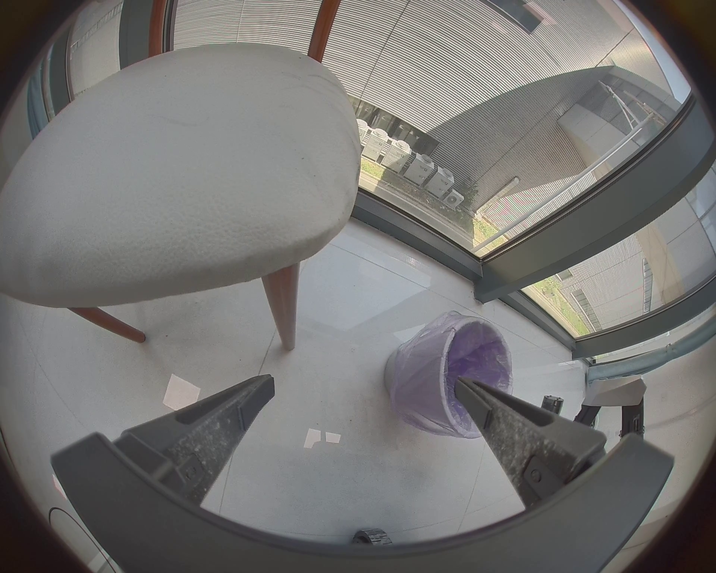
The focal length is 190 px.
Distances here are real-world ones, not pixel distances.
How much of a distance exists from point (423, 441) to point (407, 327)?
13.37 inches

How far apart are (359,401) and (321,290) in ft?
0.972

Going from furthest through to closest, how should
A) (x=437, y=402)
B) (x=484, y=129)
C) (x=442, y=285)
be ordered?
(x=442, y=285)
(x=484, y=129)
(x=437, y=402)

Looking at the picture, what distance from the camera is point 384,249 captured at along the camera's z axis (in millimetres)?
619

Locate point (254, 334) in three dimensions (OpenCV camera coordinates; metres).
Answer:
(-0.237, 0.107, 0.402)

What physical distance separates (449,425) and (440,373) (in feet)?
0.299

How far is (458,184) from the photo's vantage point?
488 millimetres

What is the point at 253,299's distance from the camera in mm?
427

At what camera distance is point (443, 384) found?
10.49 inches

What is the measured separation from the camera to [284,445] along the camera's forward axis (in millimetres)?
336

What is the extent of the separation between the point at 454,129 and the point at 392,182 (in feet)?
0.793

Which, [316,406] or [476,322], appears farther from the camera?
[316,406]

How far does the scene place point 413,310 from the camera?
1.899 ft

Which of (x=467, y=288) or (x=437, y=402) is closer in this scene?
(x=437, y=402)

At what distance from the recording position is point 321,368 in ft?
1.413

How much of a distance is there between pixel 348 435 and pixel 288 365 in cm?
22.2

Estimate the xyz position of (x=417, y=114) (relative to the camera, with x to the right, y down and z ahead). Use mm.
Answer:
(142, -412, 357)

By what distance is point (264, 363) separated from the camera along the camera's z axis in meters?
0.388

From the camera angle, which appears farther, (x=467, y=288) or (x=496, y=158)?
(x=467, y=288)

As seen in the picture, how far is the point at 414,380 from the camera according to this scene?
0.303m

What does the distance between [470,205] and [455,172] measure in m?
0.126

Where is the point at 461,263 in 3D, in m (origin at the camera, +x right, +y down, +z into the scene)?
(0.384, -0.086, 0.670)

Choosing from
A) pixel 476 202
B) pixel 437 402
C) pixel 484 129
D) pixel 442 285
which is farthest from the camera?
pixel 442 285
